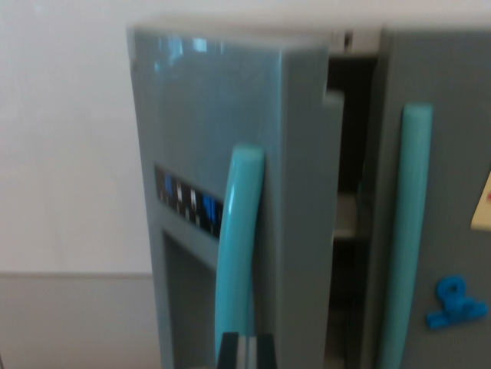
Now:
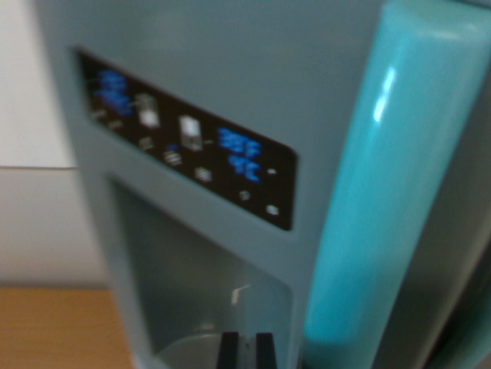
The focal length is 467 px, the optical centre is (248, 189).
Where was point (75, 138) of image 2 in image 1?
[150, 213]
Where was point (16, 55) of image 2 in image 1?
[86, 194]
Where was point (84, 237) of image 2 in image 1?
[111, 341]
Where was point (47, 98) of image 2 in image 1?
[102, 224]
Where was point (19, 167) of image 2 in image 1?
[71, 278]
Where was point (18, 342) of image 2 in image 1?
out of view
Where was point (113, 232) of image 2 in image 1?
[163, 271]
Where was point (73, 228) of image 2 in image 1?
[103, 333]
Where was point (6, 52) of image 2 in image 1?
[79, 192]
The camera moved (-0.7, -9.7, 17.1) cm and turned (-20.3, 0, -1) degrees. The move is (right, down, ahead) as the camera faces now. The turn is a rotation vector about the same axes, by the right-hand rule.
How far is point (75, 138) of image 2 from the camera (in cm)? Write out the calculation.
Match in image 1: (150, 213)
Lens distortion: small
With the camera's turn undone = (150, 213) rotated by (20.3, 0, 1) degrees = (146, 41)
Parallax in y = 41 - 138 = -97 px
Pixels from centre = 41 - 189 = -148 px
Depth = (focal length × move down - pixels from centre × move ahead) / parallax = (467 × (-9.7) - (-148) × 17.1) / (-97) = (-4529.9 - (-2530.8)) / (-97) = -1999.1 / (-97) = 20.6 cm
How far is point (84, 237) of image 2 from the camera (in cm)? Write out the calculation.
Match in image 1: (111, 341)
Lens distortion: small
With the camera's turn undone = (111, 341) rotated by (20.3, 0, 1) degrees = (116, 168)
Parallax in y = 168 - 237 = -69 px
Pixels from centre = 168 - 189 = -21 px
Depth = (focal length × move down - pixels from centre × move ahead) / parallax = (467 × (-9.7) - (-21) × 17.1) / (-69) = (-4529.9 - (-359.1)) / (-69) = -4170.8 / (-69) = 60.4 cm
